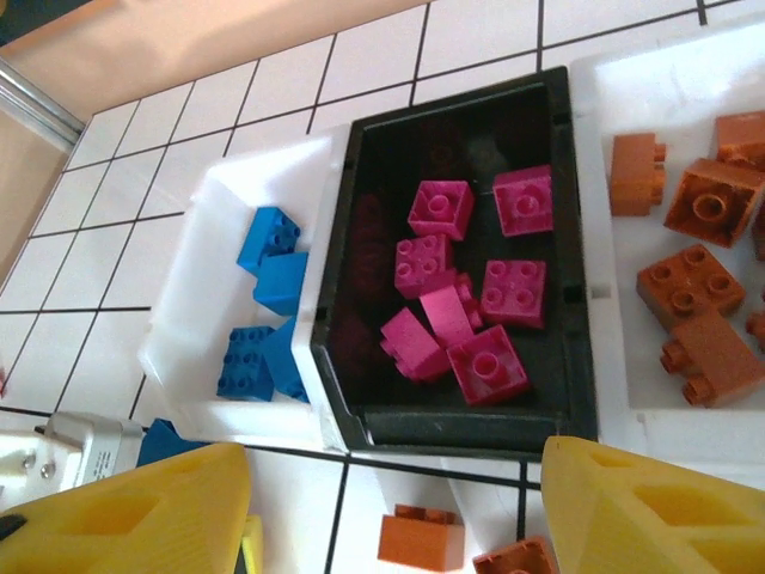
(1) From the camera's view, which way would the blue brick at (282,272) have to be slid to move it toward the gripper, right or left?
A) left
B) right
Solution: B)
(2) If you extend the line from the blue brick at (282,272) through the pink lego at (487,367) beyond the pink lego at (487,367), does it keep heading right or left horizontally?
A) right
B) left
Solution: A)
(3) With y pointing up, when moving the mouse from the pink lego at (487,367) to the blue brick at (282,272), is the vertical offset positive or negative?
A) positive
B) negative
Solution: A)
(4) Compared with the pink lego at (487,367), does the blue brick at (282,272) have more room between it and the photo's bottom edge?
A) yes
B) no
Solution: A)
